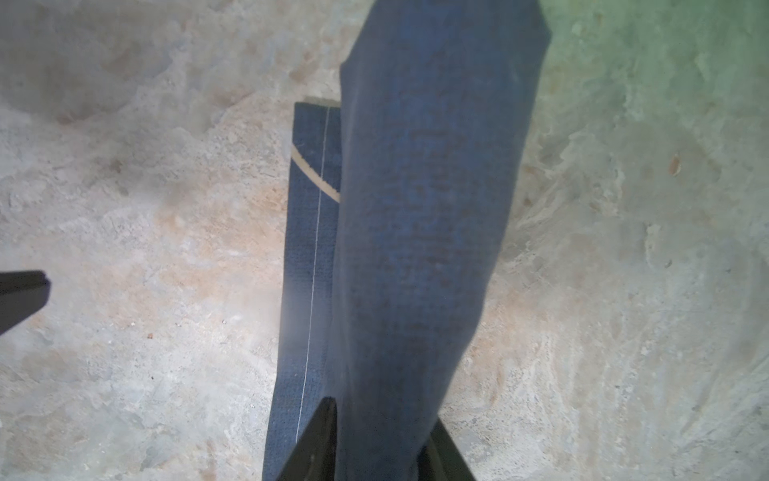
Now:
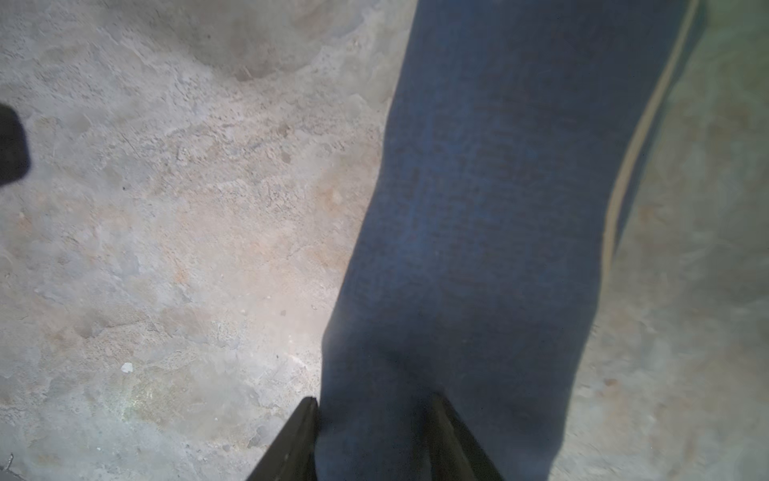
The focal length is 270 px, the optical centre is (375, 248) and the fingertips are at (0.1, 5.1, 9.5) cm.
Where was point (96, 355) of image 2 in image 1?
out of view
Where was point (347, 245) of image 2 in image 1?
[198, 263]
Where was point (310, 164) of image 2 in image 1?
[148, 194]
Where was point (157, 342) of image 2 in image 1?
[24, 391]
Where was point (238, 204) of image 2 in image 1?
[84, 241]
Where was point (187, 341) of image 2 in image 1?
[57, 382]
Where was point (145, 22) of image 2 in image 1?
out of view
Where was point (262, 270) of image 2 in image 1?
[121, 299]
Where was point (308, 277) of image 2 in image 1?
[167, 298]
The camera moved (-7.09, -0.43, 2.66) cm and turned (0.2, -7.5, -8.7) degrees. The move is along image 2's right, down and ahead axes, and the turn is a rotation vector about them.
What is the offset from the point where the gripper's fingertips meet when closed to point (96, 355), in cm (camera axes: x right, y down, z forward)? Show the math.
Match in image 1: out of view, so can't triangulate
Estimated depth ~ 18.3 cm
Right of the camera ~ -19.0 cm
Down from the camera ~ 6.7 cm
From the fingertips = (right, down, depth) - fingertips = (-19.0, 6.7, 18.3) - (0.1, 5.1, 9.5) = (-19.1, 1.6, 8.8) cm
Between the fingers? no
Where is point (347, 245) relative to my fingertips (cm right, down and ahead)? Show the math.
Match in image 1: (198, 263)
Lens distortion: small
Without the rotation = (198, 263) rotated by (-0.2, 7.5, 8.7) degrees = (244, 240)
Disparity in x = 244 - 347 = -103 px
Pixels from centre = 244 - 375 = -131 px
Depth = (focal length * move right - pixels from centre * move ahead) / disparity = (270 * (-7.09) - (-131) * 2.66) / (-103) = (-1914.3 - (-348.46)) / (-103) = -1565.84 / (-103) = 15.2 cm
Right of the camera = (x - centre x) * depth / focal length = (347 - 375) * 15.2 / 270 = -1.6 cm
Down from the camera = (y - centre y) * depth / focal length = (245 - 248) * 15.2 / 270 = -0.2 cm
From the fingertips = (right, down, depth) - fingertips = (-1.6, -0.2, 15.2) - (0.1, 5.1, 9.5) = (-1.7, -5.3, 5.7) cm
Between the fingers? no
